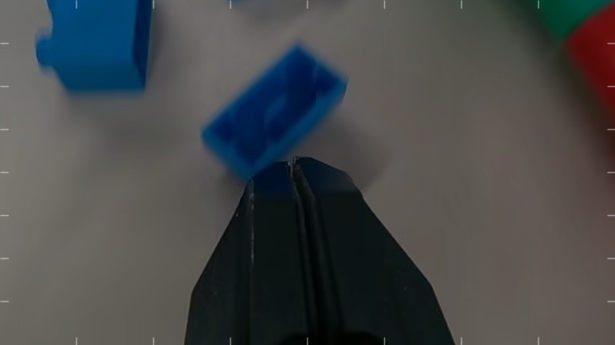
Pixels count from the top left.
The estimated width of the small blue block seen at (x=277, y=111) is 16mm.
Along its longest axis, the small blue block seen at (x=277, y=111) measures 32mm.
